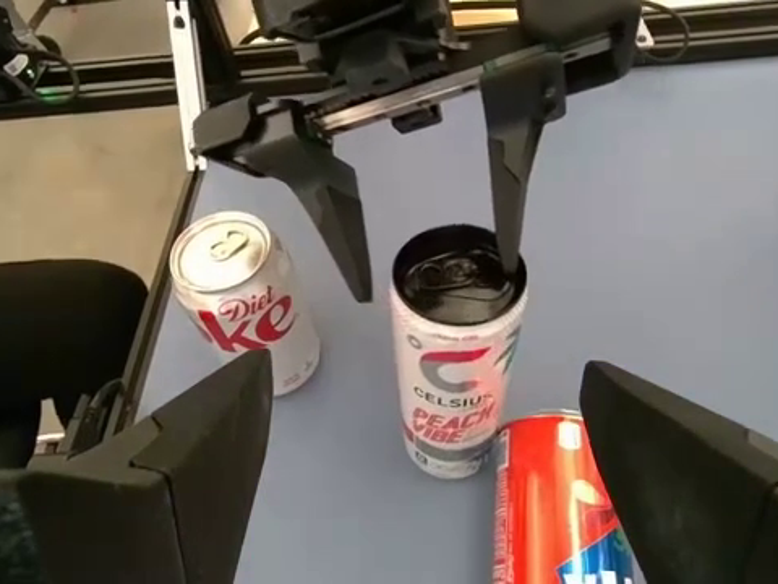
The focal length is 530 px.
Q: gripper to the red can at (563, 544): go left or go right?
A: Right.
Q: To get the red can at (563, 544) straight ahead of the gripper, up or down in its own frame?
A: You'd move down.
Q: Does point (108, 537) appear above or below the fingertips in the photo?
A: In the photo, point (108, 537) is below the fingertips.
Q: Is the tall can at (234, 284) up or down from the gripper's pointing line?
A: It's down.
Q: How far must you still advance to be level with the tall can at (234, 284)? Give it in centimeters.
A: That'd be 16.1 cm.
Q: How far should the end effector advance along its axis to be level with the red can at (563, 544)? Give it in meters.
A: Roughly 0.091 m ahead of the tips.
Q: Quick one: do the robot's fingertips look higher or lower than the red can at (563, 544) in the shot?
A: In the shot, the robot's fingertips appear higher than the red can at (563, 544).
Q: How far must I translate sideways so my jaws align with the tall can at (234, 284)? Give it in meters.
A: Something like 0.091 m left.
